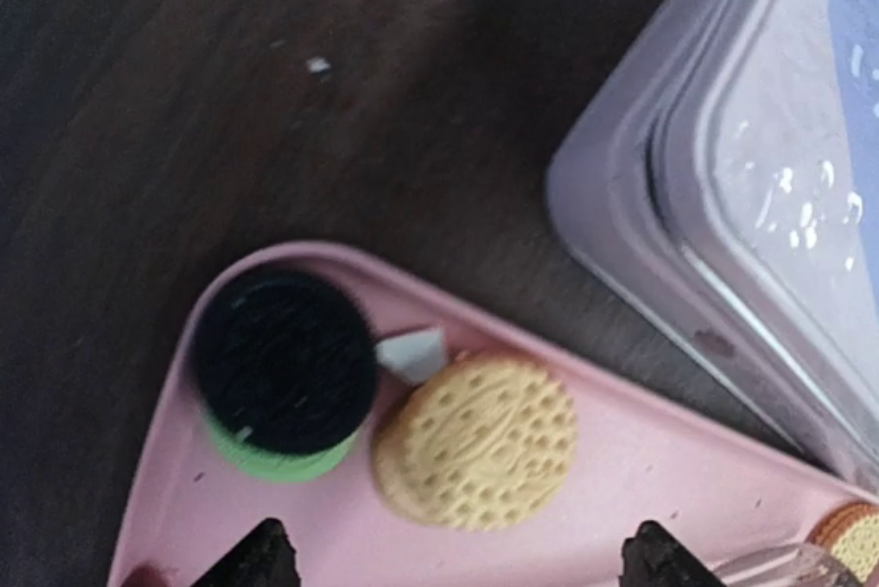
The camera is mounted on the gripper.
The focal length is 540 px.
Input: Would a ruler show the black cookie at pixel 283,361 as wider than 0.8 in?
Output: Yes
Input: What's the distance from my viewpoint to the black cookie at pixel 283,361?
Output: 4.6 in
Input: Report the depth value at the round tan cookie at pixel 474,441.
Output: 5.0 in
